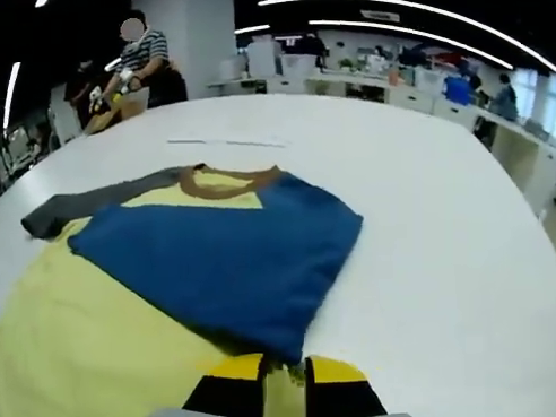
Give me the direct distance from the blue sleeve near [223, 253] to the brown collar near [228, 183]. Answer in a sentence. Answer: It's about 0.122 m.
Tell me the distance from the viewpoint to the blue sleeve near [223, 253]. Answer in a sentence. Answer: I'd estimate 0.178 m.
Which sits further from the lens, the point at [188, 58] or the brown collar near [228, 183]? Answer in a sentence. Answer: The farther one is the point at [188, 58].
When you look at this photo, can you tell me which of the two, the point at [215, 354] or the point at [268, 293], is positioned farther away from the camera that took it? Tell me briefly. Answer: Looks like the point at [268, 293].
